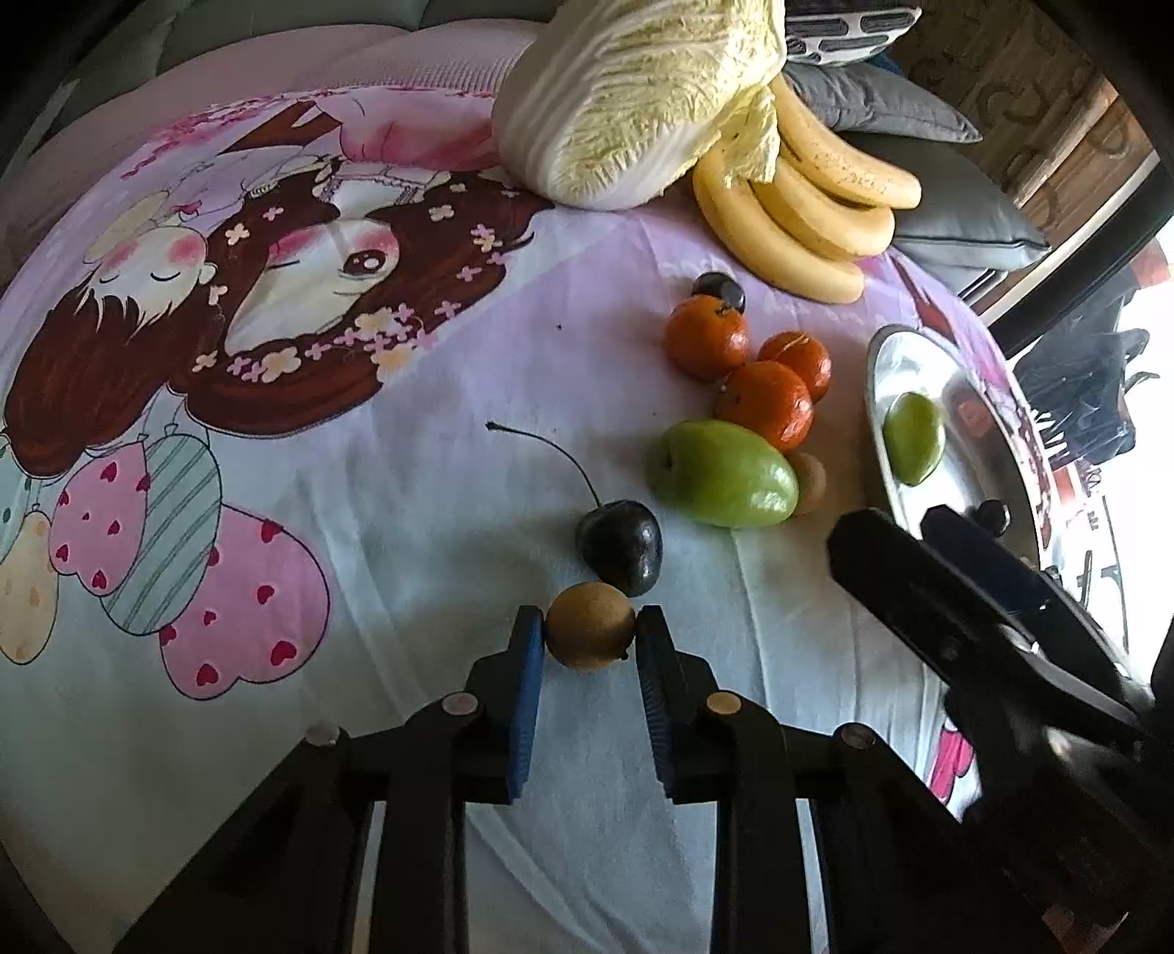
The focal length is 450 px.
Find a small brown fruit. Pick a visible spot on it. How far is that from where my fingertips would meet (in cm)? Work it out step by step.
Where the fingertips would meet: pixel (584, 622), depth ~ 13.1 cm
Small brown fruit: pixel (588, 617), depth ~ 11.4 cm
Forward = object depth - fingertip depth = 11.4 - 13.1 = -1.7 cm
Right of the fingertips ~ 0.1 cm
Down from the fingertips ~ -0.6 cm
Straight-line distance = sqrt(forward**2 + right**2 + down**2) = sqrt((-1.7)**2 + 0.1**2 + (-0.6)**2) = 1.8 cm
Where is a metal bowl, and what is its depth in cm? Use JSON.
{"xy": [955, 478], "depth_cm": 23.9}
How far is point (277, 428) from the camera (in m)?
0.130
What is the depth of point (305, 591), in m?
0.116
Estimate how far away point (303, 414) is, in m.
0.135
